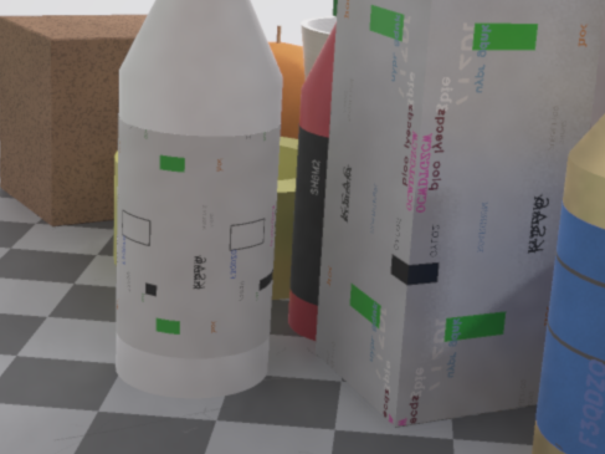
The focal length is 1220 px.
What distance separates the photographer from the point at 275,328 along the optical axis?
1.620ft

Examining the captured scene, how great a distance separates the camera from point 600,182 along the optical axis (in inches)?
13.51

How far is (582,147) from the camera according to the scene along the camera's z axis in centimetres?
35.8

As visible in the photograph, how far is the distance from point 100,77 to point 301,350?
0.646 ft

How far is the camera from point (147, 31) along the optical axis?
0.41 meters

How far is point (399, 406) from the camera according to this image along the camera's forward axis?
410 millimetres

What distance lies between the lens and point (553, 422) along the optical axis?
14.65 inches

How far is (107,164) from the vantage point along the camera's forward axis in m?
0.61

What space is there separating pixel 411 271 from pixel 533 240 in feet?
0.15

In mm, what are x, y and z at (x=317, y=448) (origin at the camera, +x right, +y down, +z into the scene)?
(5, 72, 396)

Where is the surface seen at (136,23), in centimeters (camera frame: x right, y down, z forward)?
(-8.7, -10.7, 64.6)

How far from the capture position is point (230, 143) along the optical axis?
1.324 feet

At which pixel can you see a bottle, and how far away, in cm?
[198, 177], 40.4 cm
